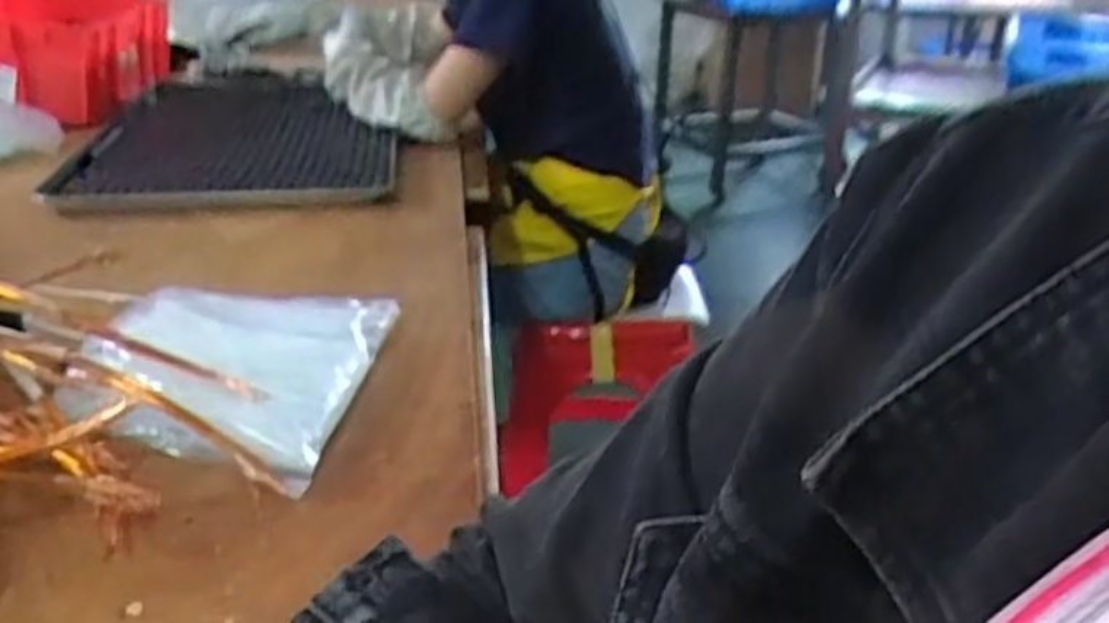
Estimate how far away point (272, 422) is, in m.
0.675
